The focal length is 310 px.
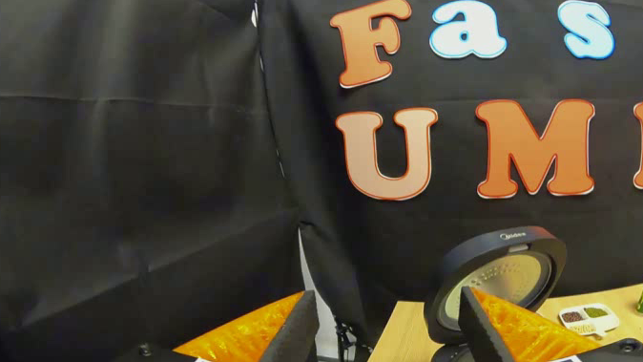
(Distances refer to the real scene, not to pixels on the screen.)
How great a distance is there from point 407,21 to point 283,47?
18.41 inches

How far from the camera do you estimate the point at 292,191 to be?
1116mm

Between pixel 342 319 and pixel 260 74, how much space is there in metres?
1.16

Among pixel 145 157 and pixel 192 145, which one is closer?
pixel 145 157

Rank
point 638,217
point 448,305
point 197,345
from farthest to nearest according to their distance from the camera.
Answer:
point 638,217 > point 448,305 > point 197,345

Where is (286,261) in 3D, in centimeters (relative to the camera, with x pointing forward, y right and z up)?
(104.2, -13.1, -31.9)

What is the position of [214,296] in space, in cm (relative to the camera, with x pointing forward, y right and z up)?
(70.7, -28.9, -33.5)

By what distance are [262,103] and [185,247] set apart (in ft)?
2.12

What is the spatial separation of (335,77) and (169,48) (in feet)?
1.82

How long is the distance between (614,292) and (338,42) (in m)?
1.35

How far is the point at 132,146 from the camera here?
57.2 centimetres

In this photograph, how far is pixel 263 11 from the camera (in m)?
1.05

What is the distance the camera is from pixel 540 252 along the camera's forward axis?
34.4 cm

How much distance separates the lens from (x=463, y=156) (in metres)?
0.82

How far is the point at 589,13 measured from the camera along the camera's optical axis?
531 millimetres

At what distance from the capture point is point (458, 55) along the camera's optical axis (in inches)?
30.62

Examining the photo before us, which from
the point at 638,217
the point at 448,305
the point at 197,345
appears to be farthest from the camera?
the point at 638,217

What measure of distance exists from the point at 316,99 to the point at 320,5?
1.355ft

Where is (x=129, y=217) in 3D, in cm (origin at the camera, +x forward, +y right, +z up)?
(54.5, -40.9, -9.1)

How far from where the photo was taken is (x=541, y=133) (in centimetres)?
69.0

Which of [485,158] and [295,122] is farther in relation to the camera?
[295,122]

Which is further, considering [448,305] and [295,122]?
[295,122]

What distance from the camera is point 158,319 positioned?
21.17 inches
